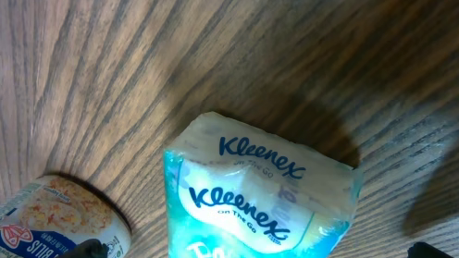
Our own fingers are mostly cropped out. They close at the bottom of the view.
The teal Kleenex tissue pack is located 20 mm from the end effector's fingertips.
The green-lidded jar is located 110 mm from the end effector's fingertips.
